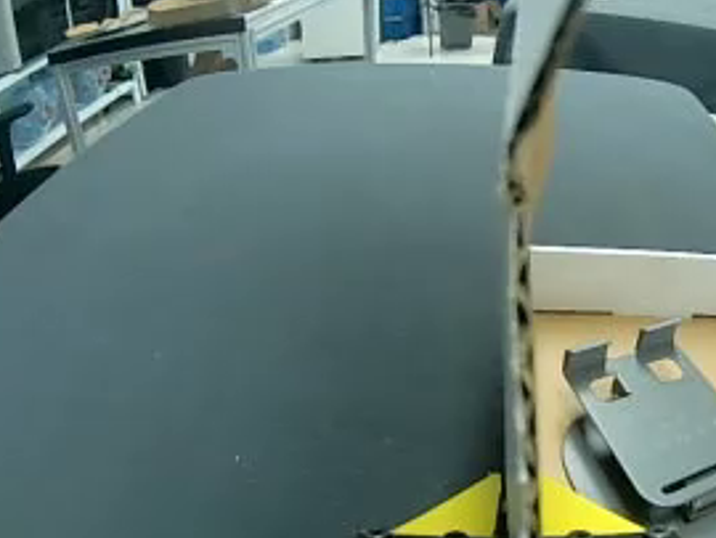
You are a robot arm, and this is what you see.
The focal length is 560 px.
sensor-to-stand at pixel (664,438) distance = 20 cm
distance camera to point (354,478) = 22 cm
closer one (point (144,49), point (385,11)) = point (144,49)
point (181,329)–the stand at pixel (664,438) distance = 26 cm
